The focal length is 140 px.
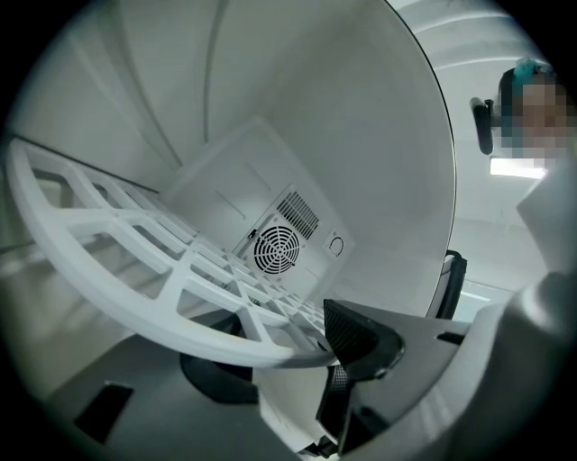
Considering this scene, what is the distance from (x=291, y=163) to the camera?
8.19 inches

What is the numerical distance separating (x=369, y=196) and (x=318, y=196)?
0.092 meters

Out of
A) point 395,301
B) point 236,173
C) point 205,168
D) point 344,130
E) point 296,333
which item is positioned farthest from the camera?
point 395,301

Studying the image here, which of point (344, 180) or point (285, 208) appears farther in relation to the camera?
point (285, 208)

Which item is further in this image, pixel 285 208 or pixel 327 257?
pixel 327 257

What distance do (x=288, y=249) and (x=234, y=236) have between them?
0.285 feet

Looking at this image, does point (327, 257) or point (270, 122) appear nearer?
point (270, 122)

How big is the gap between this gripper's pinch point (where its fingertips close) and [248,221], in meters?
0.124

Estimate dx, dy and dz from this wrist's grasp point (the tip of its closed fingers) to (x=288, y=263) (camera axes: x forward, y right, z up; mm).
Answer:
(119, -12, -1)

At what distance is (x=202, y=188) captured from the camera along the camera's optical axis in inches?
5.94

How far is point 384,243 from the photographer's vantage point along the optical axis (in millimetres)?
246

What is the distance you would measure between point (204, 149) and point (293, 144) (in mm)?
124

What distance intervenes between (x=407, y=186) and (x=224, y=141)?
0.238 meters

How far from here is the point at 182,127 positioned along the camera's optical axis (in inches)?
2.85

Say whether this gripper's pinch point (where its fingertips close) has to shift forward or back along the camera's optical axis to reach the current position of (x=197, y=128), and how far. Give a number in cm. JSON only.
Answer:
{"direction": "back", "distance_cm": 1.9}

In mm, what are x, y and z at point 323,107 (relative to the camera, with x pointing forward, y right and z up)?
(110, 34, 129)

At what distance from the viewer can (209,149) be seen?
0.141m

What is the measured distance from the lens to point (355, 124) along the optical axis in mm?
109

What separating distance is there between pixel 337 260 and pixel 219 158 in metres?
0.303

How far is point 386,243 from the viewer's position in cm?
24.3

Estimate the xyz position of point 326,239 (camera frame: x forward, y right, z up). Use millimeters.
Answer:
(277, 76, -17)

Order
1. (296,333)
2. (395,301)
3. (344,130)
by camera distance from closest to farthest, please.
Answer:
(296,333)
(344,130)
(395,301)

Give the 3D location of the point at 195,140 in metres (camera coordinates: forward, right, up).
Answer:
(0.104, -0.095, 0.091)

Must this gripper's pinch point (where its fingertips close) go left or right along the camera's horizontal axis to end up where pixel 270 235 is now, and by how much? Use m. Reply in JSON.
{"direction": "left", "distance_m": 0.037}

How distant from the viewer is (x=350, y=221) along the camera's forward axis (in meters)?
0.268

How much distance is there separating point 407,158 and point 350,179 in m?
0.083

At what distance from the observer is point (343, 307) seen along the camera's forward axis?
7.3cm
